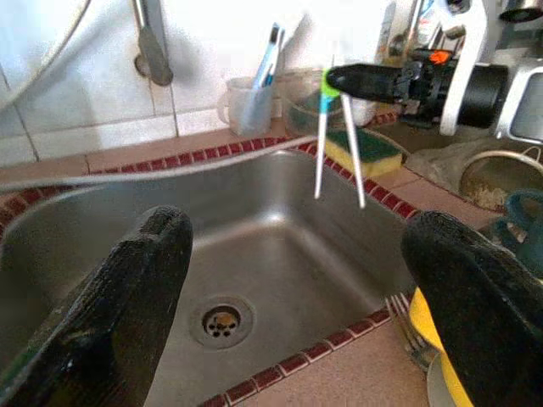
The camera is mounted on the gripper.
Query: After rotating the picture half a turn, is the blue cup on the left or right of the drain?
(A) left
(B) right
Result: A
Query: After a quarter turn counterclockwise, is the drain below or above the blue cup?
(A) below
(B) above
Result: A
Query: Viewed upside down, would the drain look higher in the photo than the blue cup?
(A) no
(B) yes
Result: B
Query: Which would a tape measure from the camera show a bigger reading for, the drain or the blue cup?
(A) the drain
(B) the blue cup
Result: A
Query: If the camera turned toward the sponge and badly overshot, from which edge of the view would the sponge leave, right or left?
(A) left
(B) right
Result: A
